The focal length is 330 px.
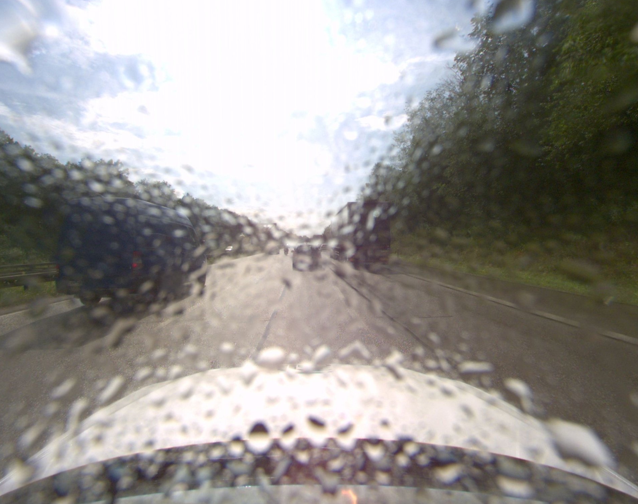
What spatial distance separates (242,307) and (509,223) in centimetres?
2091

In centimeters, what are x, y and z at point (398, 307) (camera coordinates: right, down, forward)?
(177, 125, 756)

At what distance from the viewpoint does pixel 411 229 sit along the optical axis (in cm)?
4519

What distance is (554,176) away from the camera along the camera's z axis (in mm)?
19041

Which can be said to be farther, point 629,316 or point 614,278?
point 614,278

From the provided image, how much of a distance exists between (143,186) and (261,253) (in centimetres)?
4005

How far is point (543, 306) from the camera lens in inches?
307

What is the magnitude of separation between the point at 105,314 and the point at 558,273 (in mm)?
16664

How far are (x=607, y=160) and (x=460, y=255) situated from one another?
9538mm

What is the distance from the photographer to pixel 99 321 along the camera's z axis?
6.34m

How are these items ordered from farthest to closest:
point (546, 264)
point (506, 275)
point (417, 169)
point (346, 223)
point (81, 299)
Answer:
1. point (417, 169)
2. point (346, 223)
3. point (546, 264)
4. point (506, 275)
5. point (81, 299)

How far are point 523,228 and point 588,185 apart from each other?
3777mm

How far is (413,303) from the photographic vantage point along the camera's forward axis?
26.6ft

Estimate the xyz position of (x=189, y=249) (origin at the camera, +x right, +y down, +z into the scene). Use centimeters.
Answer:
(-427, -8, 1041)

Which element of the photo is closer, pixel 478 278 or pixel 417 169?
pixel 478 278

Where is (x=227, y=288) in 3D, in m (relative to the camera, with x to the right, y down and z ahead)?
(-3.20, 1.24, 11.08)

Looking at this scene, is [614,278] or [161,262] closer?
[161,262]

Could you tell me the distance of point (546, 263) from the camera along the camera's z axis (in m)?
15.7

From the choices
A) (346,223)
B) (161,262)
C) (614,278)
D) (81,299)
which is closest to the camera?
(81,299)

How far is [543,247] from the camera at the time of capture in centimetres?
1704

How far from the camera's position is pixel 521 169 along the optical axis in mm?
21040

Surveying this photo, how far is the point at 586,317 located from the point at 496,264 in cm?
1384

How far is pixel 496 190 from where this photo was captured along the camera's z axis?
24.7 meters
